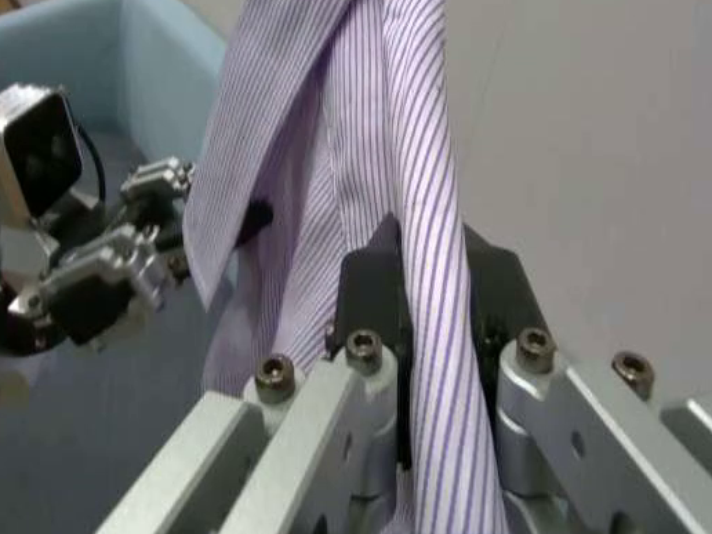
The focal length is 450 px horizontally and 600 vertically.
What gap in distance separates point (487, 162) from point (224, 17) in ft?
2.646

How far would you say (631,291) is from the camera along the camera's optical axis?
625 mm

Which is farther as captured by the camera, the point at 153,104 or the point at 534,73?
the point at 153,104

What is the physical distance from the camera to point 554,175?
67.7cm

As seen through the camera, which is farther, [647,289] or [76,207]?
[647,289]

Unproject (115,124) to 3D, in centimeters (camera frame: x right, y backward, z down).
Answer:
(-82.1, -155.5, -36.5)

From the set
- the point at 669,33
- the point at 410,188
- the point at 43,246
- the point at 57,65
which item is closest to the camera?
the point at 410,188

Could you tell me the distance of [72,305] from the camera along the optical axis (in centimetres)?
25.5

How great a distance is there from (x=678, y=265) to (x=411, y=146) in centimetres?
62.4

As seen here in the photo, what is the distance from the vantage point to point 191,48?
1230 millimetres

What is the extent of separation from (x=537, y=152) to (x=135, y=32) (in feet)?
4.216

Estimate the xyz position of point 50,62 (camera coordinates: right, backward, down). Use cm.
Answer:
(-89.8, -134.1, -45.1)

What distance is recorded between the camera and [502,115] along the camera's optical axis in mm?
719

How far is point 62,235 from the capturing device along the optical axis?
26.5cm

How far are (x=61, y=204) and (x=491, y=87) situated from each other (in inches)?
25.02

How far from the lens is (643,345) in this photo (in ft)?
2.039

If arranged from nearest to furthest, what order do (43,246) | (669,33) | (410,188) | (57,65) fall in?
(410,188), (43,246), (669,33), (57,65)

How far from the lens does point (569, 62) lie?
639 mm

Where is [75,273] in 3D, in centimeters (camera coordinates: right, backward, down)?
(-15.2, -25.0, 0.3)

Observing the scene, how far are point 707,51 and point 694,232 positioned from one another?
0.171 m

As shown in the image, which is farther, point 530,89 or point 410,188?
point 530,89

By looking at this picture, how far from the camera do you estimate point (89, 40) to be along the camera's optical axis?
139.1cm

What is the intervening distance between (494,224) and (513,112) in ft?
0.466
